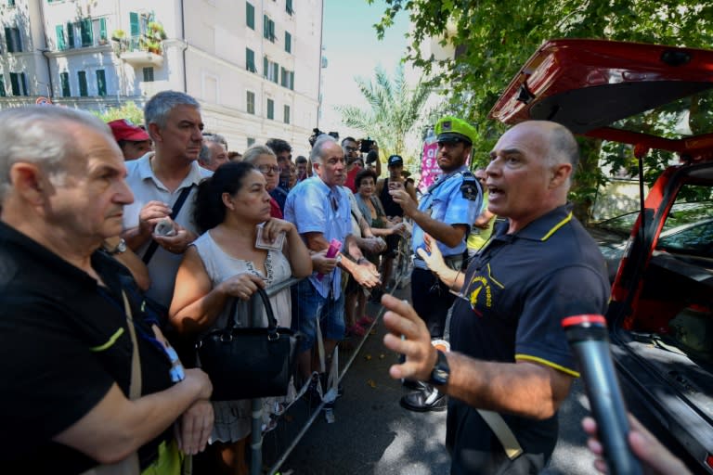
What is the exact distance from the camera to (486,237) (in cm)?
419

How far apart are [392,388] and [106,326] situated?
290 centimetres

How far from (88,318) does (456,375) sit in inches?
42.9

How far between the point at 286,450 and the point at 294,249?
145 cm

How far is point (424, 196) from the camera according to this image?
3268 millimetres

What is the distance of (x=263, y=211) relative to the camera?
2.11 metres

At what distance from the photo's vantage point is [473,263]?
1780 millimetres

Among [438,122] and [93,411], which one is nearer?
[93,411]

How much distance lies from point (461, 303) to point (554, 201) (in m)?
0.64

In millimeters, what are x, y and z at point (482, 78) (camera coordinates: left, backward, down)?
(-2087, -5633, -2642)

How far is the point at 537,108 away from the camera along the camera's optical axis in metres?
2.45

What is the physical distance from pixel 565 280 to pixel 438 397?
2.36 meters

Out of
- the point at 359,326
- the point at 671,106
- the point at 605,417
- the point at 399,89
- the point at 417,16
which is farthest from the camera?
the point at 399,89

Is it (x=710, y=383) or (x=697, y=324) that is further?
(x=697, y=324)

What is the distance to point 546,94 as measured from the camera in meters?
2.02

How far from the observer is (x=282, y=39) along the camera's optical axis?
2952 cm

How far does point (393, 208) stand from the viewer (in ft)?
20.1

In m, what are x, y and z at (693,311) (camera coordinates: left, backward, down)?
(-3.31, -3.34, 0.73)

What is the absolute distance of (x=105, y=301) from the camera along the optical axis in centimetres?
107

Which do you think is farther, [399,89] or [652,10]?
[399,89]

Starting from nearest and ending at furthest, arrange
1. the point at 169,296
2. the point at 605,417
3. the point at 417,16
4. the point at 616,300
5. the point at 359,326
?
1. the point at 605,417
2. the point at 169,296
3. the point at 616,300
4. the point at 359,326
5. the point at 417,16

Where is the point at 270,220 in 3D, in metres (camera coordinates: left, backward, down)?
(0.55, -2.19, -0.11)

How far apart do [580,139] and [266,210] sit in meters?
5.43
